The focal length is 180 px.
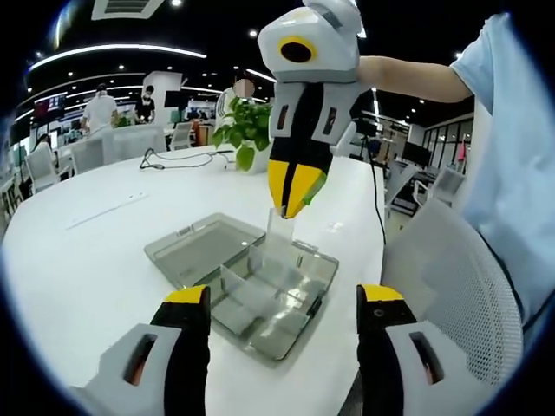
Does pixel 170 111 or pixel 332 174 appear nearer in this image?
pixel 332 174

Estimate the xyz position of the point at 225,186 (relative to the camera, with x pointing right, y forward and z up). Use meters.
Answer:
(-0.174, 0.537, 0.061)

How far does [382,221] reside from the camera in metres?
0.48

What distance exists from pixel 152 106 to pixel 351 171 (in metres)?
4.09

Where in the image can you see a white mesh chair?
(459, 286)

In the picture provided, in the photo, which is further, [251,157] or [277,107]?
[251,157]

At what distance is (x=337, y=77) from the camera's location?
0.12 metres

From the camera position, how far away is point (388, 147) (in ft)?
14.12

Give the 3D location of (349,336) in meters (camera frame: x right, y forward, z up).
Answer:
(0.081, 0.169, -0.158)

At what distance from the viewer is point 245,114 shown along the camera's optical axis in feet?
2.06

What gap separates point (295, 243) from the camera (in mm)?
262

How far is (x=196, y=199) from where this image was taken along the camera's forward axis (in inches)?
17.03

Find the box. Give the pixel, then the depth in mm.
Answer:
(186, 251), 232 mm

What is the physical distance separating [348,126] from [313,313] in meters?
0.18

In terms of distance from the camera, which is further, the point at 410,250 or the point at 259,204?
the point at 259,204

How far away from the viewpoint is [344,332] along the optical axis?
17.5 cm

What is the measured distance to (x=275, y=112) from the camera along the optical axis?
153 mm

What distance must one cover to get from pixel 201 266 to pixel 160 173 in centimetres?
55.2

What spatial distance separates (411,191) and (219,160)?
2.83m
